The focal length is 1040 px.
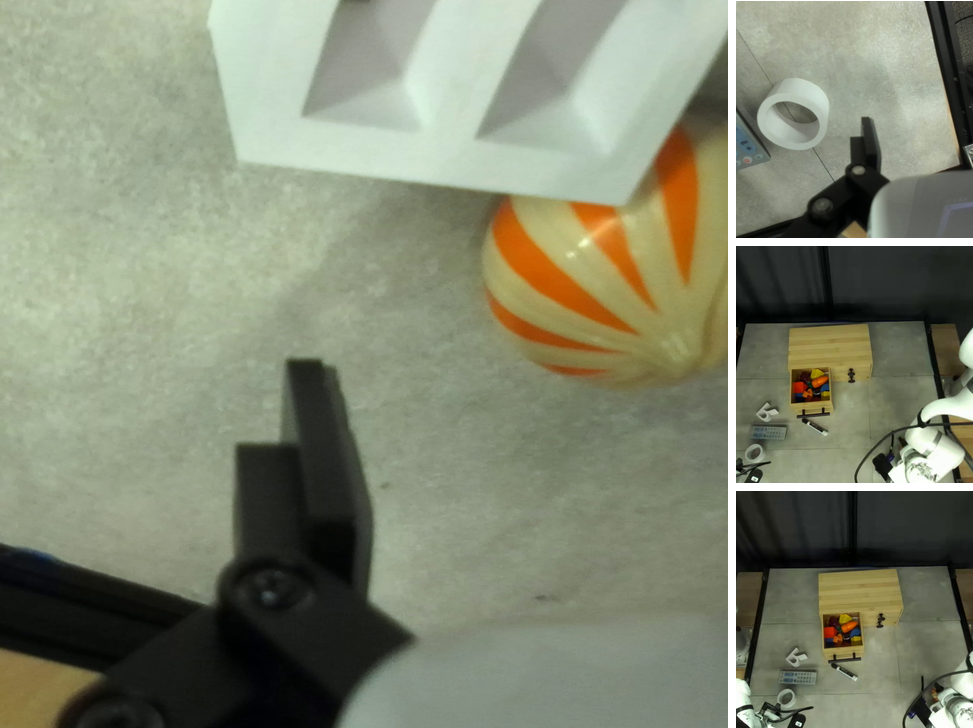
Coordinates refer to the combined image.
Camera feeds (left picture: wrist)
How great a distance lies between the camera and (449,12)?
151mm

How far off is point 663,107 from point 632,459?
15.1 cm

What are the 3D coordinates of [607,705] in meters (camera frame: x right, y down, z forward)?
(0.017, 0.024, 0.077)

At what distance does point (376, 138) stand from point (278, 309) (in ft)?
0.267

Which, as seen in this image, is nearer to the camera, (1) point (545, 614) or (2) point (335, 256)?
(2) point (335, 256)

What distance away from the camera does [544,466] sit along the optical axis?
291mm

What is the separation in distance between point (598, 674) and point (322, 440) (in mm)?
53

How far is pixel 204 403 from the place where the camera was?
246 mm

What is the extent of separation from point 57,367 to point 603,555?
181mm

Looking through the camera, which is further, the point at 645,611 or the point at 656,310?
the point at 645,611

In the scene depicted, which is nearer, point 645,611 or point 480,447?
point 480,447

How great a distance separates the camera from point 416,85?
159 millimetres

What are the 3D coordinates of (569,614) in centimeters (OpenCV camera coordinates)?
(6.4, 8.1, 35.3)

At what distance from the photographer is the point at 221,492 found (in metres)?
0.272

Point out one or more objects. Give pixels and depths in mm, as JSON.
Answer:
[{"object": "white B-shaped block", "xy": [252, 53], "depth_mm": 148}, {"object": "orange-striped ball", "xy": [643, 280], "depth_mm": 185}]

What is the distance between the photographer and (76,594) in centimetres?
28.1

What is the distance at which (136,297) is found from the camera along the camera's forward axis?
0.715 ft

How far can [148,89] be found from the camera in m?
0.184
